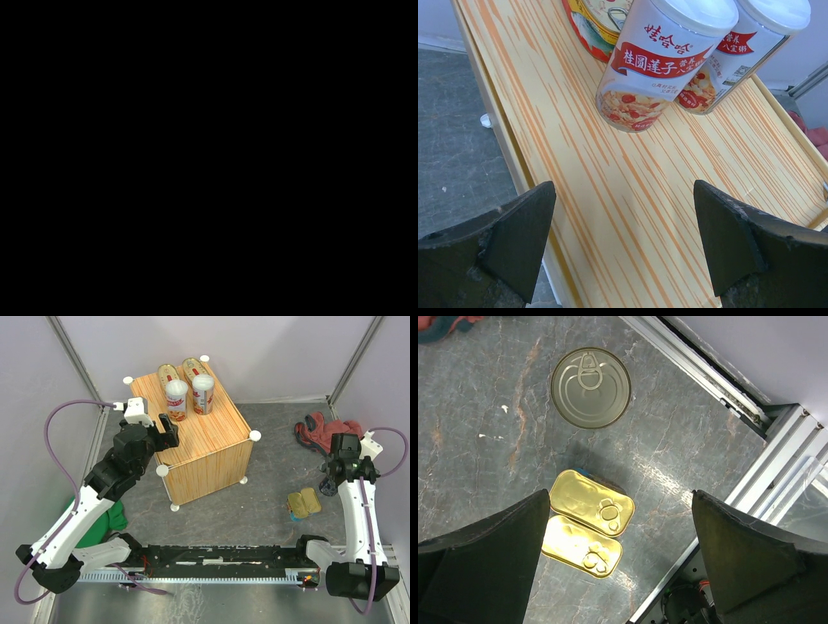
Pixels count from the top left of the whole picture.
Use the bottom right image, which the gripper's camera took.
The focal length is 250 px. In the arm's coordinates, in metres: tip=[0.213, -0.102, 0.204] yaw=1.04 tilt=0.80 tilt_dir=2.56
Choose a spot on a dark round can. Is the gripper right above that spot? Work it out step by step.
Dark round can: at (590, 387)
Spot straight below the gripper: (613, 469)
Offset right in the image ≈ -0.023 m
Offset up in the image ≈ 0.085 m
Image right, in the arm's axes = (cos(yaw), sin(yaw)) = (cos(1.04), sin(1.04)) = (0.506, 0.862)
Image up, in the arm's axes = (-sin(yaw), cos(yaw)) = (-0.862, 0.506)
Move = offset right × image right + offset up × image up = -0.023 × (0.506, 0.862) + 0.085 × (-0.862, 0.506) = (-0.085, 0.023) m
Goal = tip + move = (0.213, -0.102) + (-0.085, 0.023) = (0.128, -0.079) m
Distance to move = √((-0.085)² + 0.023²) = 0.088 m
Lined up (within 0.02 m)? 0.088 ≥ 0.02, so no
